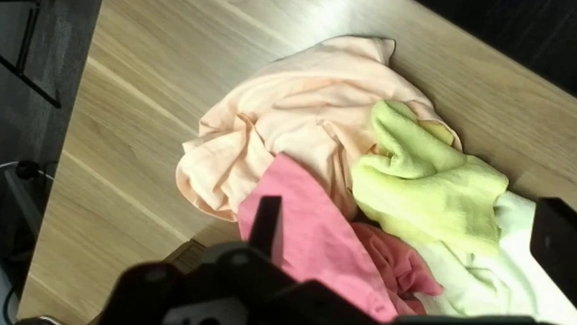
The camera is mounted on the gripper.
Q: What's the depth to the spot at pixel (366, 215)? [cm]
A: 54.5 centimetres from the camera.
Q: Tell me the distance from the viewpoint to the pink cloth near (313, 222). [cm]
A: Maybe 51.5 centimetres.
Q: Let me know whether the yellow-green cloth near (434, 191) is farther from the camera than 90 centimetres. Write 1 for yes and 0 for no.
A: 0
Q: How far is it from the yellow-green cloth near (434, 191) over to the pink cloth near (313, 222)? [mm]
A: About 140 millimetres apart.
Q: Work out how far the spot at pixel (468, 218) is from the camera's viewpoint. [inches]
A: Around 17.4 inches.
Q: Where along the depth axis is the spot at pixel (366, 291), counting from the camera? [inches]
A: Around 18.3 inches.
